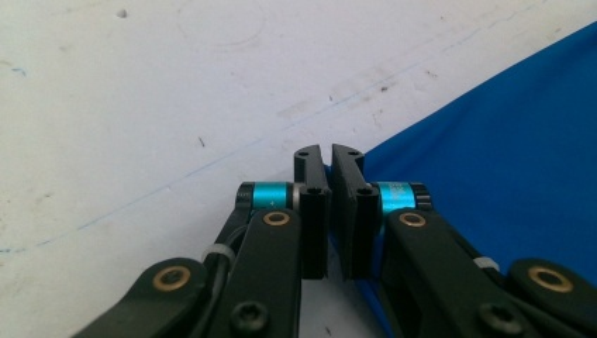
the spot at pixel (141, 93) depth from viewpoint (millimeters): 143
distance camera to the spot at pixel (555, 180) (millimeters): 137
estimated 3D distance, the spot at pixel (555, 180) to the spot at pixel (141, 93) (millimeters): 194
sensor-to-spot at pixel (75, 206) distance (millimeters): 114
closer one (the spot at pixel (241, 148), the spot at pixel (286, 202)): spot at pixel (286, 202)
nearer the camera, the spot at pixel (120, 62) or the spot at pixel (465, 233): spot at pixel (465, 233)
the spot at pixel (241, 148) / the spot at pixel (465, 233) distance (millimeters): 95
